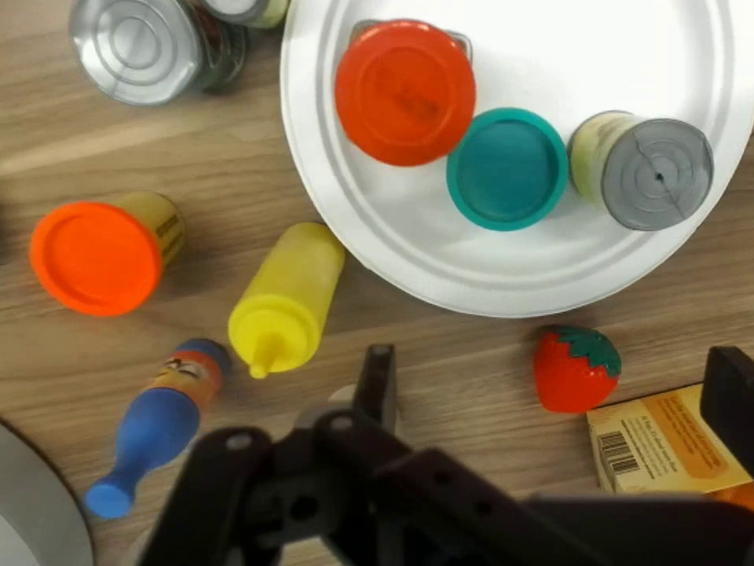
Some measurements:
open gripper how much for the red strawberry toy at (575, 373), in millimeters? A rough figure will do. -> approximately 45 millimeters
